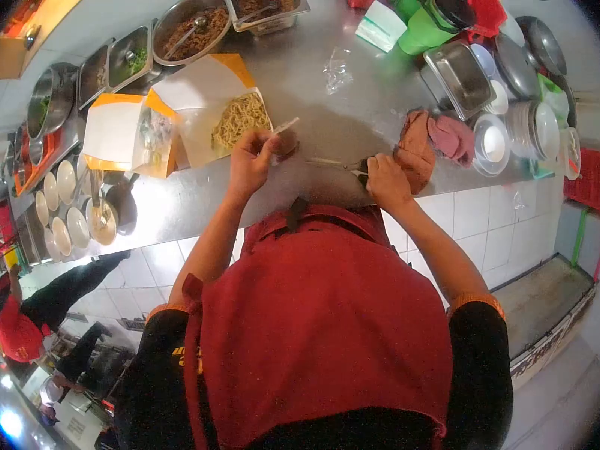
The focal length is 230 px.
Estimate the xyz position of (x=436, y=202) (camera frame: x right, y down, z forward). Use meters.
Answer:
(0.989, -0.167, 1.460)

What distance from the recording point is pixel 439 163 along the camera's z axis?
0.497 meters

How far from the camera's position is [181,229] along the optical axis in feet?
1.901

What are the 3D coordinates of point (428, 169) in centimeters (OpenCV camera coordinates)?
(31.3, -13.6, 49.0)

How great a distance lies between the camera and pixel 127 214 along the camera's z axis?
57.7 cm

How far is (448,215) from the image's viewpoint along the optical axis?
145.0 centimetres

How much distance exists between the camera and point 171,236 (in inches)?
23.47

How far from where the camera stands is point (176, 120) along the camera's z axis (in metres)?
0.424

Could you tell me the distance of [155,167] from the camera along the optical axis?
513 mm

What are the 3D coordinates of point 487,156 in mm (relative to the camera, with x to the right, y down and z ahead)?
(468, -171, 417)

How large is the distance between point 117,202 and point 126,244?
14.6 centimetres

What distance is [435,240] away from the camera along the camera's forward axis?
0.378 meters

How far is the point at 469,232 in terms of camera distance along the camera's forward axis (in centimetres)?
147.2
